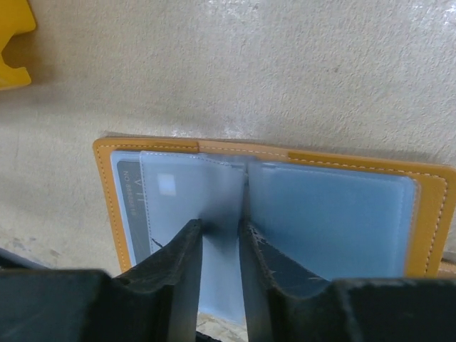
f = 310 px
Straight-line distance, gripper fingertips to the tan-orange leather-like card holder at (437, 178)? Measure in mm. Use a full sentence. From the fingertips, the distance to the tan-orange leather-like card holder at (437, 178) comes to 90 millimetres.
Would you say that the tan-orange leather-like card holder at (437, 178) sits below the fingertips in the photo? No.
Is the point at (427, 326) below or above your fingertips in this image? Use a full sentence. In the image, the point at (427, 326) is below the fingertips.
